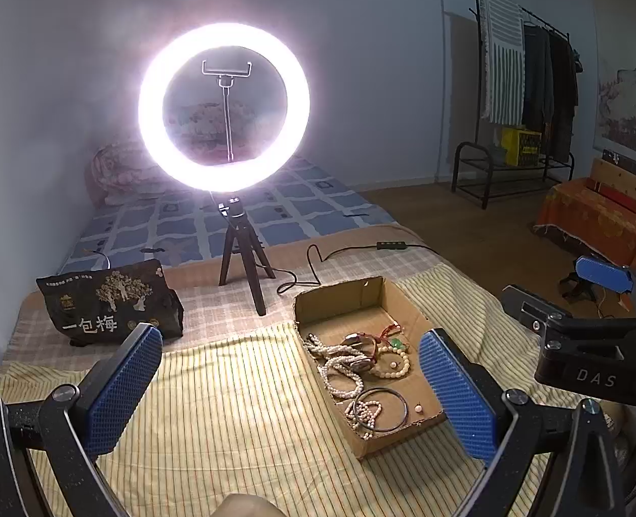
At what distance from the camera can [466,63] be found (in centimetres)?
185.0

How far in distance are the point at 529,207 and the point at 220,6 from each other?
2.35m

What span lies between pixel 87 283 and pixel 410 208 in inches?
69.55

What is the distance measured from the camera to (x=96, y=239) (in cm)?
82.0

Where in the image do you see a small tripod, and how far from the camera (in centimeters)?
(243, 239), 51.5 centimeters

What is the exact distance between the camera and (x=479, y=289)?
565mm

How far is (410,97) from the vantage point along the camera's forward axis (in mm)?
1857

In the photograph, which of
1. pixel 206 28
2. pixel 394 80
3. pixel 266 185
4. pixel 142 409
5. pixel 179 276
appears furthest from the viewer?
pixel 394 80

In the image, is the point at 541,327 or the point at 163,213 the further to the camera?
the point at 163,213

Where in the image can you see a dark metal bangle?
(383, 409)

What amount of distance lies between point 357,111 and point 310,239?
1362 mm

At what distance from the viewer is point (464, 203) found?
1.91 metres

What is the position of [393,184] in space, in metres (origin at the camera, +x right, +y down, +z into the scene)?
(0.547, -0.523, 2.145)

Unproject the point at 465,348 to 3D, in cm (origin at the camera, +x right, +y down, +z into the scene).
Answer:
(23.8, 14.5, 44.8)

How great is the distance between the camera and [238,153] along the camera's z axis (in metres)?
0.45

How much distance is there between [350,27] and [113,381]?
2026 mm

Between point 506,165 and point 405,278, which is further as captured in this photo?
point 506,165

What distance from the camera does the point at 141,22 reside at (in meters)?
1.05

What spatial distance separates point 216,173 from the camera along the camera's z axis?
1.460 ft

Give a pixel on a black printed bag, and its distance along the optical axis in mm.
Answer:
(107,308), 414 mm

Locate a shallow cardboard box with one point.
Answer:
(340, 297)
